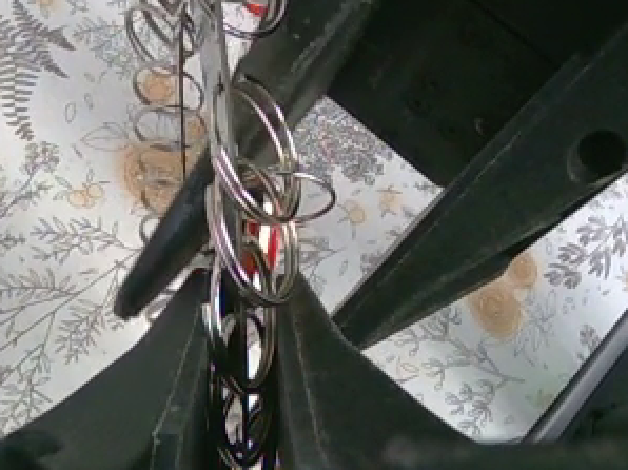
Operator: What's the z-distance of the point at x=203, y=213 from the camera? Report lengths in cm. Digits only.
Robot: 14.9
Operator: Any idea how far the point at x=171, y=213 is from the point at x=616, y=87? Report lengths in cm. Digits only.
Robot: 8.0
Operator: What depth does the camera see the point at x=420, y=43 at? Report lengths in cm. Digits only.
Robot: 17.4
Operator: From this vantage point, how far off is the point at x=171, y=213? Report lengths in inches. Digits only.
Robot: 6.1
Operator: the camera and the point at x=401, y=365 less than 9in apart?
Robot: No.
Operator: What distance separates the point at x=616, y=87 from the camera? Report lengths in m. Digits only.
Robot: 0.130
